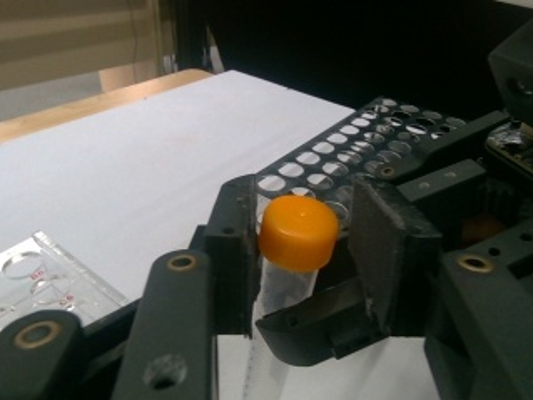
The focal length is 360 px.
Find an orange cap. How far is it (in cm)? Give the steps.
Location: (299, 221)
Opposite edges: (261, 226), (335, 240)
Apparent size = √((335 - 261)² + (240 - 226)²) = 75 px
True size ≈ 2.0 cm
Distance from the camera = focal length · true size / apparent size = 360 · 2.0 / 75 = 9.6 cm
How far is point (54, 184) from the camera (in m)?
0.349
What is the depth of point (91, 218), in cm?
31.6
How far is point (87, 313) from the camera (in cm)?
16.0
